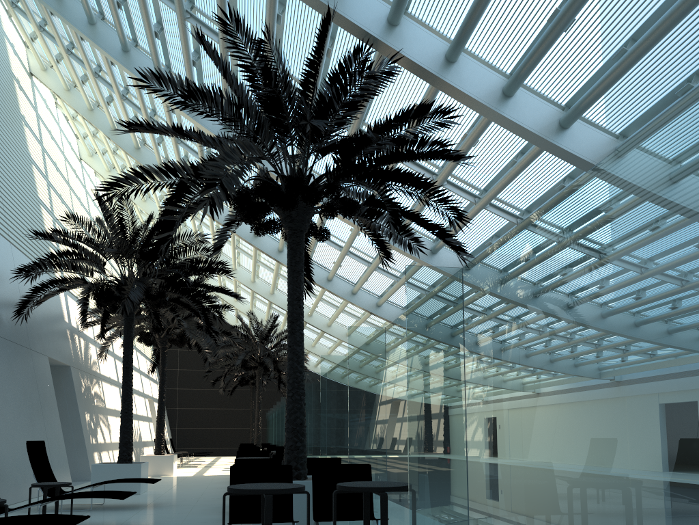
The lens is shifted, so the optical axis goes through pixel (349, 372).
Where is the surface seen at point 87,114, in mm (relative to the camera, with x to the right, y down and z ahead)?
(-8625, -8496, 19556)

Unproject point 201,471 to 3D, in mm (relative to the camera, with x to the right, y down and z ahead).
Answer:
(-5240, 3467, 21100)

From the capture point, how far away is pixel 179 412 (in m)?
37.2

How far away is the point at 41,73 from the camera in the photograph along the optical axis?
63.8 feet

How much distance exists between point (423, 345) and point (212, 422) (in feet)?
111

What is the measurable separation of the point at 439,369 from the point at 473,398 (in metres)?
0.38

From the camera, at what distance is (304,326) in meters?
28.8

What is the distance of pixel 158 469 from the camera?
18422 mm

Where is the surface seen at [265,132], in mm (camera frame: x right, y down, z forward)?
(-1088, -3098, 7679)

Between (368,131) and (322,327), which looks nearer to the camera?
(368,131)

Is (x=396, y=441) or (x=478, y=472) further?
(x=396, y=441)

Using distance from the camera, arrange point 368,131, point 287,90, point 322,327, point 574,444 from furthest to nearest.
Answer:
point 322,327
point 368,131
point 287,90
point 574,444

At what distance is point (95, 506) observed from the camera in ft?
34.4

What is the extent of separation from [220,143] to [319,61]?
1706 mm

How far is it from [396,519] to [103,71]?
1601 cm

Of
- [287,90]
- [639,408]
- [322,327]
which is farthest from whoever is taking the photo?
[322,327]

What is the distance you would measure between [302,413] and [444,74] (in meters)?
5.19

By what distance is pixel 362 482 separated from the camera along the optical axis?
563 centimetres

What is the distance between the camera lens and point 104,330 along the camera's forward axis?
14.8 meters

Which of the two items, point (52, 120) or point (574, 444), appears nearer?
point (574, 444)

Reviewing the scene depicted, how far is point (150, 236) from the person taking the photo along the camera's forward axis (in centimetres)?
1339

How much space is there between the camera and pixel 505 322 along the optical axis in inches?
169

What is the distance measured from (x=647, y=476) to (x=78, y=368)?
1760cm
